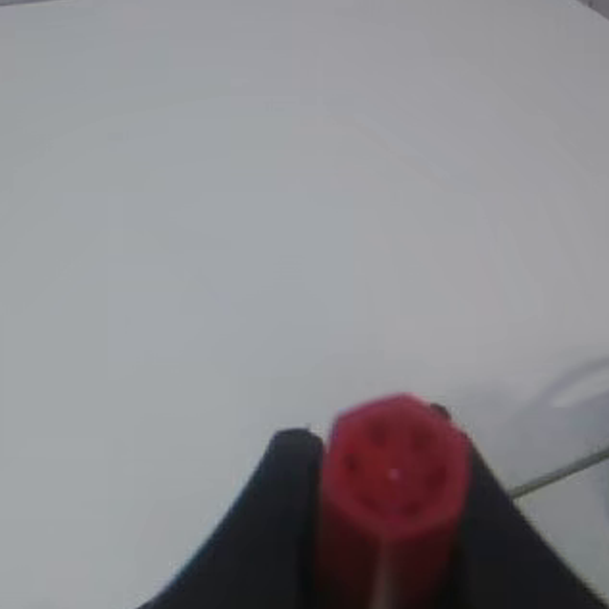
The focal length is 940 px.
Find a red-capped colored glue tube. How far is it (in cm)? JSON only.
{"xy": [394, 477], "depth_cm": 7.8}
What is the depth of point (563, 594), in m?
0.08
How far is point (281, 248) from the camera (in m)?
0.55
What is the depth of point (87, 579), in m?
0.38
